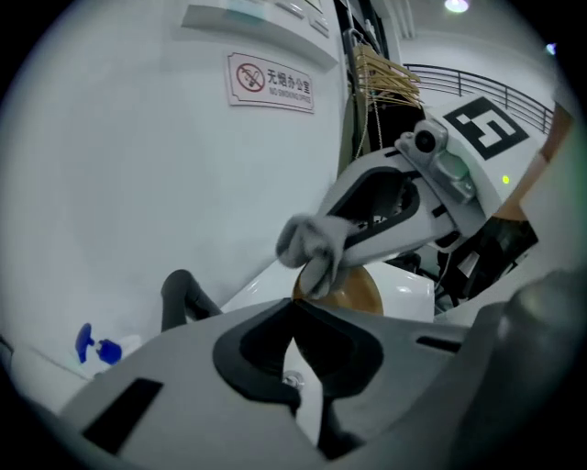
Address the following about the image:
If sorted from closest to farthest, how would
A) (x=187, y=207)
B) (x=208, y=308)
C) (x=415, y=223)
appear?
(x=415, y=223), (x=208, y=308), (x=187, y=207)

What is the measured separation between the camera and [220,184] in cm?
22.6

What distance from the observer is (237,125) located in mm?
206

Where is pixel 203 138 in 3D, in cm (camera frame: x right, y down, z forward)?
(-14.4, -15.3, 17.5)

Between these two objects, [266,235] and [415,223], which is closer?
[415,223]

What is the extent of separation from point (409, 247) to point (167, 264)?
32.1cm

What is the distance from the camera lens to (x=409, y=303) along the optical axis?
248mm

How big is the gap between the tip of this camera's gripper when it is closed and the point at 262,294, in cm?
22.6

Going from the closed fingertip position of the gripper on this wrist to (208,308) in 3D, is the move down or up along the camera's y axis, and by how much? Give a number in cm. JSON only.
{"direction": "down", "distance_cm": 5.1}

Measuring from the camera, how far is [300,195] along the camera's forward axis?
0.40 m

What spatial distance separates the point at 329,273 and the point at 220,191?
233 mm

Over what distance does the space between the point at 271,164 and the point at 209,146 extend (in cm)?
14.0

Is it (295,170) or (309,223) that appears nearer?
(309,223)

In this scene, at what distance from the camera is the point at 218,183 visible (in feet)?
0.73

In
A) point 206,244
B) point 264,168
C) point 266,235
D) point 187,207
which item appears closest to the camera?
point 187,207

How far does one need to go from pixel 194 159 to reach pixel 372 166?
0.25 metres

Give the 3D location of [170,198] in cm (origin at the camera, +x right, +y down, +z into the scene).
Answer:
(-19.0, -5.2, 17.0)

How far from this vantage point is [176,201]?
0.18m

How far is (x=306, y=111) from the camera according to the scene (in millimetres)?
306

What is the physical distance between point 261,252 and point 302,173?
24.6cm

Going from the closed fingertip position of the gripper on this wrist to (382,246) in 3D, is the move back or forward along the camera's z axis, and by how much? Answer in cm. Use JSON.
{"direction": "back", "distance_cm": 2.2}

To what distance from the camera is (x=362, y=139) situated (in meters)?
0.39

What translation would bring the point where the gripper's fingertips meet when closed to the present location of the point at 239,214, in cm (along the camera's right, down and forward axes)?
(-11.7, -9.1, 16.4)

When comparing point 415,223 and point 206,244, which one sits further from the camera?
point 206,244

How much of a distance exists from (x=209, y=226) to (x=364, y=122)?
1.789 feet

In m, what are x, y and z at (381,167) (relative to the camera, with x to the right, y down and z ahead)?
(0.078, -0.057, 0.103)

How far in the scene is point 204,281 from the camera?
25.0 cm
